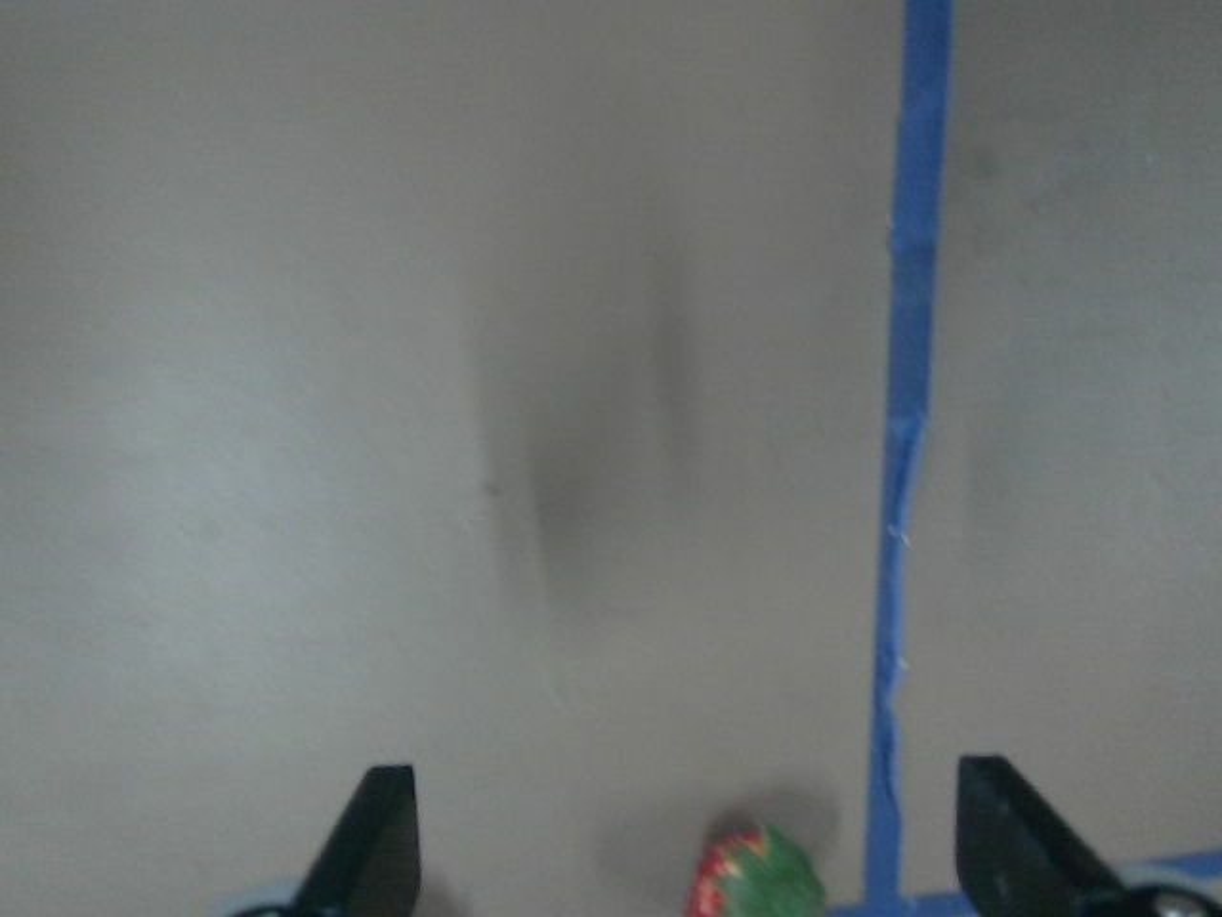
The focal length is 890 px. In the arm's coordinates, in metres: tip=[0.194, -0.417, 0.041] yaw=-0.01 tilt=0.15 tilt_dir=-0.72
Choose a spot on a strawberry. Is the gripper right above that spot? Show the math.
Strawberry: pixel (753, 874)
Spot straight below the gripper: (637, 648)
Error right in the picture ~ 0.027 m
Error up in the picture ~ -0.057 m
Picture right, in the arm's axes = (cos(yaw), sin(yaw)) = (cos(-0.01), sin(-0.01)) = (1.000, -0.010)
Picture up, in the arm's axes = (-sin(yaw), cos(yaw)) = (0.010, 1.000)
Move = error right * picture right + error up * picture up = 0.027 * (1.000, -0.010) + (-0.057) * (0.010, 1.000) = (0.026, -0.057) m
New position = tip + move = (0.194, -0.417) + (0.026, -0.057) = (0.220, -0.474) m
Length of the move = sqrt(0.026**2 + (-0.057)**2) = 0.063 m
Lined up (within 0.02 m)? 0.063 >= 0.02, so no
